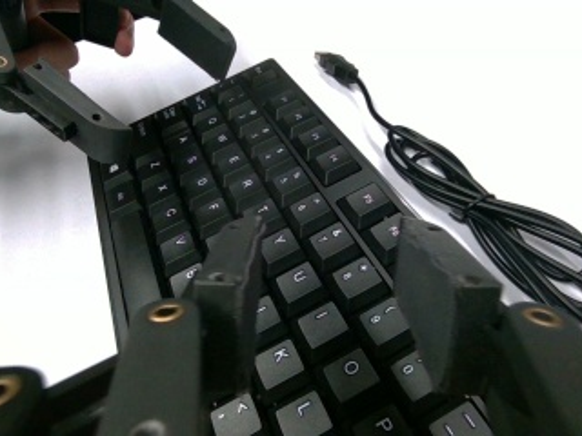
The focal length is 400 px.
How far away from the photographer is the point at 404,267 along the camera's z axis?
0.09 metres

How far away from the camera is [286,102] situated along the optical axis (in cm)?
21.5

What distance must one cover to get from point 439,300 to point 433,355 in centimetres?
1.1

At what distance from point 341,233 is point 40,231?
0.17 metres

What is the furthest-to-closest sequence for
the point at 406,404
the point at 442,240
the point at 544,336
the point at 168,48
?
the point at 168,48
the point at 406,404
the point at 442,240
the point at 544,336

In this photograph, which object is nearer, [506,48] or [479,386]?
[479,386]

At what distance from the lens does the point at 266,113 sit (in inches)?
8.58

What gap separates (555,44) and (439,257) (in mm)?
232

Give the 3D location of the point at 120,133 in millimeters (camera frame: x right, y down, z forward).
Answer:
(-63, -31, 147)

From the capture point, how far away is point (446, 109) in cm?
21.9

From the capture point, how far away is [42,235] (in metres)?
0.22

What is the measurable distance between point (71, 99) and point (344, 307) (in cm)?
12.4

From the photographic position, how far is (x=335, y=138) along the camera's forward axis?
0.634 feet

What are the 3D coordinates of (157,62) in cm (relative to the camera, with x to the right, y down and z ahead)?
(-10.6, -12.3, 31.2)

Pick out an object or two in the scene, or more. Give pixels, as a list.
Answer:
- coiled cable (508,238)

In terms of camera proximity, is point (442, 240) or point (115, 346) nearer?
point (442, 240)

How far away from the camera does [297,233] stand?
166 millimetres

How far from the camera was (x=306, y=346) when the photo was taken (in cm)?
13.4
